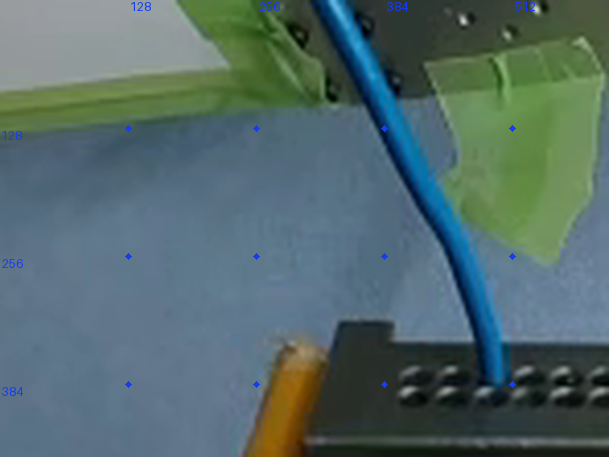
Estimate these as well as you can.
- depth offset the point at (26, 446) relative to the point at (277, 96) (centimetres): 24
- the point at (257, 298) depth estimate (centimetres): 71
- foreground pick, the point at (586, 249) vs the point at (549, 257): point at (549, 257)
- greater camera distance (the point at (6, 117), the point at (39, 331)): point at (39, 331)
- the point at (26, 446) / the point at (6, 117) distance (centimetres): 25
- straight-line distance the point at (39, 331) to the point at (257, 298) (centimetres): 13
